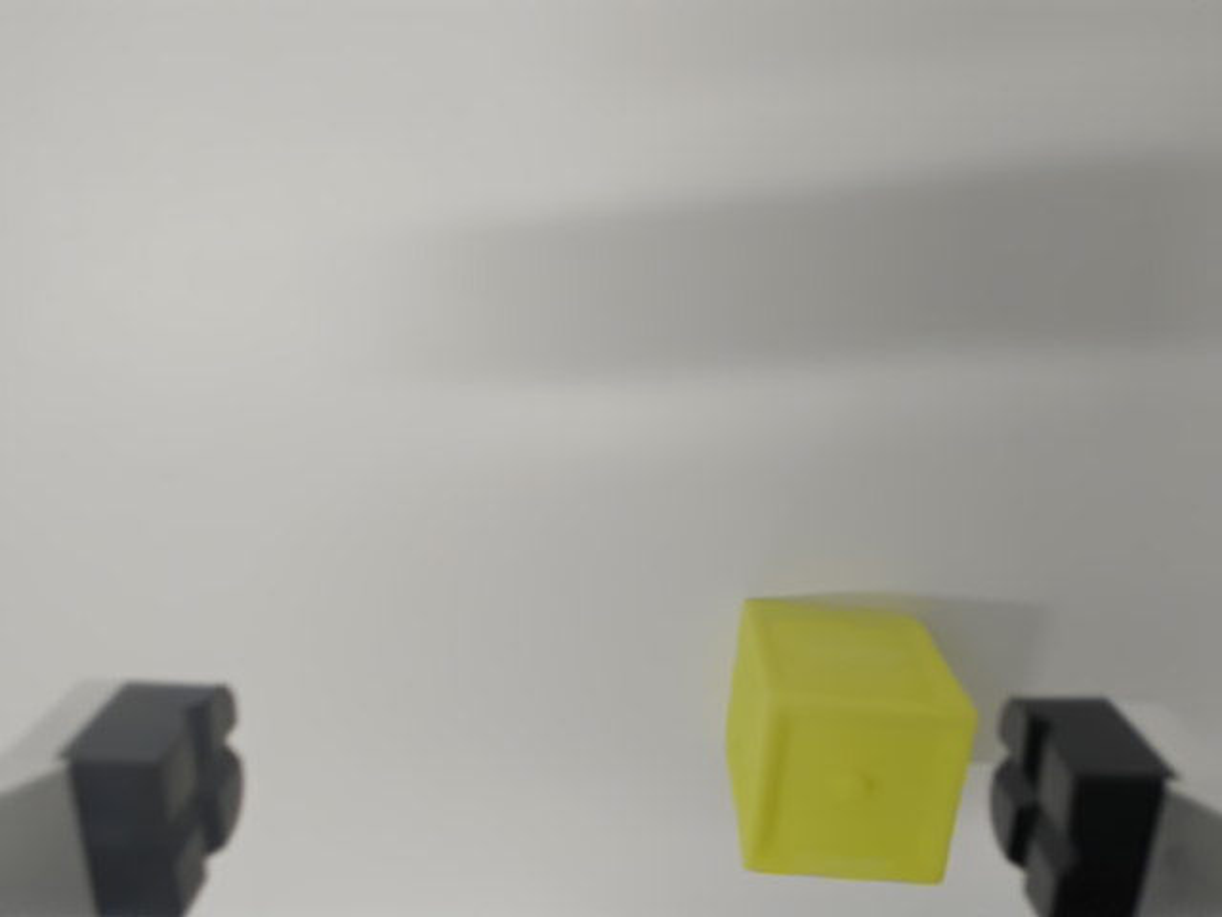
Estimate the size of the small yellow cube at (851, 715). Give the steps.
Actual size ≈ 7.4 cm
Edge pixels: (838, 878), (861, 610)
Apparent size = sqrt((861 - 838)^2 + (878 - 610)^2) = 269 px
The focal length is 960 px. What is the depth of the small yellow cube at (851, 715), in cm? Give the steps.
Depth = focal length * actual size / apparent size = 960 * 7.4 / 269 = 26.4 cm
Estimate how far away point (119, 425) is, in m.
0.28
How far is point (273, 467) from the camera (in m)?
0.28
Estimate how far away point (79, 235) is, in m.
0.27
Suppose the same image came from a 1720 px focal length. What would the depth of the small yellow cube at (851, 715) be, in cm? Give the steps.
Depth = focal length * actual size / apparent size = 1720 * 7.4 / 269 = 47.3 cm
